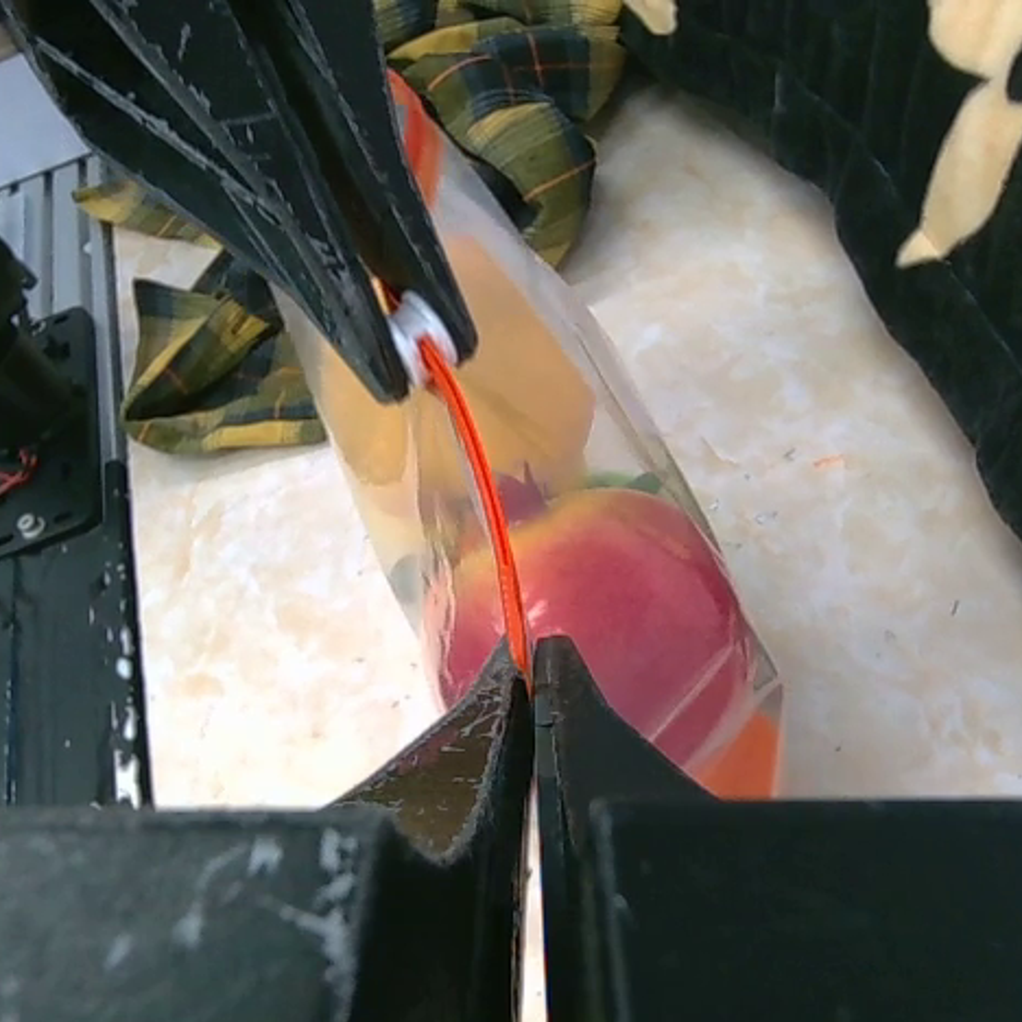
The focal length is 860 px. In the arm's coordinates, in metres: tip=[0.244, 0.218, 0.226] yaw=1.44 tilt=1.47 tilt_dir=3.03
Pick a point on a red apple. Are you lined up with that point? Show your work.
Red apple: at (621, 577)
Where the gripper would land, going straight down: (639, 895)
Offset right in the picture ≈ 0.012 m, after correcting for the viewing angle (in raw pixels, the point is left of the landing spot)
Offset up in the picture ≈ 0.029 m
Picture right, in the arm's axes = (cos(yaw), sin(yaw)) = (cos(1.44), sin(1.44)) = (0.130, 0.991)
Picture up, in the arm's axes = (-sin(yaw), cos(yaw)) = (-0.991, 0.130)
Move = offset right · picture right + offset up · picture up = 0.012 · (0.130, 0.991) + 0.029 · (-0.991, 0.130) = (-0.027, 0.016) m
Target = tip + move = (0.244, 0.218) + (-0.027, 0.016) = (0.217, 0.234) m
Length of the move = √((-0.027)² + 0.016²) = 0.031 m
Lined up (within 0.02 m)? 0.031 ≥ 0.02, so no
